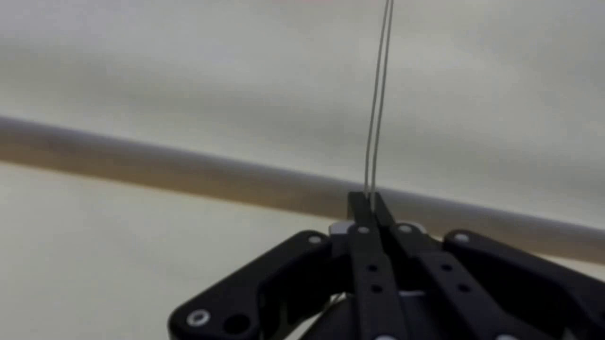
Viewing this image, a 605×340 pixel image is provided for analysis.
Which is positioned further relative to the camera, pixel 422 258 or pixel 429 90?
pixel 429 90

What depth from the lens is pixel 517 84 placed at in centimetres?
34.4

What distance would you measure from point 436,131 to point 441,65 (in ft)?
0.21

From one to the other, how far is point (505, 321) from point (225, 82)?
29.8cm

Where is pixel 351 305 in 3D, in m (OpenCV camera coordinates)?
(0.012, 0.035, 0.090)

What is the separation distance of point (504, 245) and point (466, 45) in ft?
0.92

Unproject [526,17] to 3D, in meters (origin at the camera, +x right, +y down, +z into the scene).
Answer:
(0.219, -0.153, 0.342)

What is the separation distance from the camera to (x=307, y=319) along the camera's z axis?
0.388 feet

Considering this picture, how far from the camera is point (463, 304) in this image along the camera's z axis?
82 mm

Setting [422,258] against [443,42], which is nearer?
[422,258]

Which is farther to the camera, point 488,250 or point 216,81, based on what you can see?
point 216,81

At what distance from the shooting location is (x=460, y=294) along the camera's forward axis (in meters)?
0.09

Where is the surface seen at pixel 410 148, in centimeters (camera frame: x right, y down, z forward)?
(10.3, -2.3, 33.7)

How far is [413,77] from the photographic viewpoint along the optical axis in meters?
0.34

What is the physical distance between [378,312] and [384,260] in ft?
0.08

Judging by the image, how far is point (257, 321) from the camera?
87mm

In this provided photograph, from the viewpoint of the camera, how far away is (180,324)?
8.2 cm

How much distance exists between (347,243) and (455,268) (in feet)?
0.12

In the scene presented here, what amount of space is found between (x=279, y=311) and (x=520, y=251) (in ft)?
0.26

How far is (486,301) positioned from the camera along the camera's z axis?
8.3cm

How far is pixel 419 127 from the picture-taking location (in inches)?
13.25
